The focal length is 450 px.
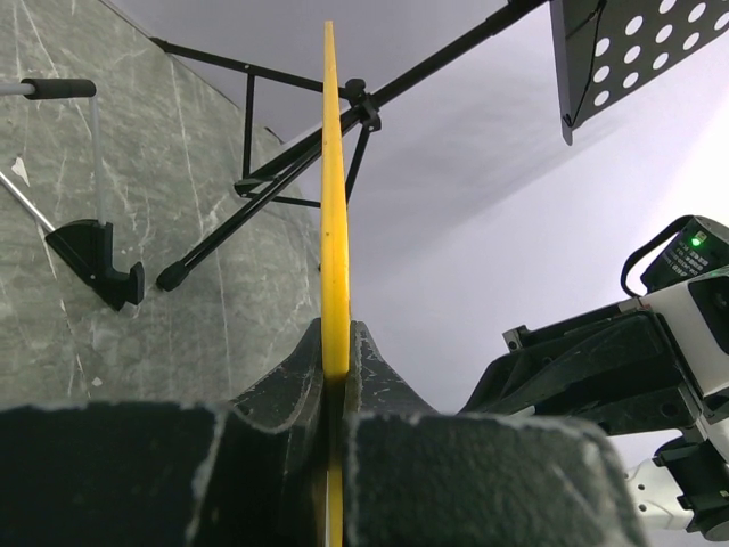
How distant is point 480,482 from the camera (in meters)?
0.031

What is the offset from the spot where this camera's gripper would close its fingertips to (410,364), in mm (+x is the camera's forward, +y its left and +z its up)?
(712, -98, -151)

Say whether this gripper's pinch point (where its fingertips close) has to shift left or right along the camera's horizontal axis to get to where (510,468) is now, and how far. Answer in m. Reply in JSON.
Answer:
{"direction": "right", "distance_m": 0.016}

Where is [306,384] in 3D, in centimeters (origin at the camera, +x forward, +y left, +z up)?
(9.0, 1.1, -2.2)

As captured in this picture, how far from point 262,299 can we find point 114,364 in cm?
25.4

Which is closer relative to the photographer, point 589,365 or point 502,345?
point 589,365

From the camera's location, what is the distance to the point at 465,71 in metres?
0.867

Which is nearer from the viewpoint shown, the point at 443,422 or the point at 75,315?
the point at 443,422

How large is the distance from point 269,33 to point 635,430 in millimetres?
720

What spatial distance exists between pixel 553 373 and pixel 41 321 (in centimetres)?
30.9

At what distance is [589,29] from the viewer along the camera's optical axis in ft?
1.627

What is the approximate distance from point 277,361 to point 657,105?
0.774 meters

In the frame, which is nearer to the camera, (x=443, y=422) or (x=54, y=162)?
(x=443, y=422)

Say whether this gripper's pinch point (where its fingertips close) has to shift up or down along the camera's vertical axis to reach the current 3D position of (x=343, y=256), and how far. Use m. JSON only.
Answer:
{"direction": "up", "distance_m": 0.022}

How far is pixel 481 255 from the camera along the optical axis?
2.746 feet

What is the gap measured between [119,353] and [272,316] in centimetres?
25.0

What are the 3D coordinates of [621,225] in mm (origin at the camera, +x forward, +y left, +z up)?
(775, -453, 90)

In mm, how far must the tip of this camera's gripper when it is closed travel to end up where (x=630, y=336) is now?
168

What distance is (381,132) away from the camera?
0.907m

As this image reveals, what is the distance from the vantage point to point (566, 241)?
798mm

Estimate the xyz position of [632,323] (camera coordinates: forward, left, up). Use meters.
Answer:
(0.231, -0.141, -0.024)

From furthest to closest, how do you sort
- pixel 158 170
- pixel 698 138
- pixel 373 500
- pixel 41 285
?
pixel 698 138 > pixel 158 170 > pixel 41 285 > pixel 373 500

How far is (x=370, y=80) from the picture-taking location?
2.824 feet

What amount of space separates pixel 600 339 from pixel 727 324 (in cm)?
5.9

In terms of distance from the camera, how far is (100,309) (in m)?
0.324

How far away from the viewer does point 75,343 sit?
0.292m

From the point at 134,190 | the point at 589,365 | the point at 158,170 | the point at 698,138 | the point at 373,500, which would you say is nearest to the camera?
the point at 373,500
